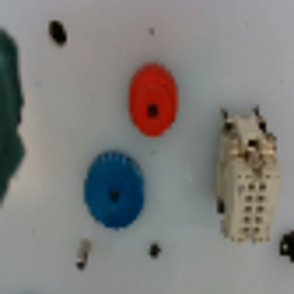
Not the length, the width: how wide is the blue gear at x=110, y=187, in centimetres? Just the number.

5.7

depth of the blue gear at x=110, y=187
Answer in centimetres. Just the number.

25.9

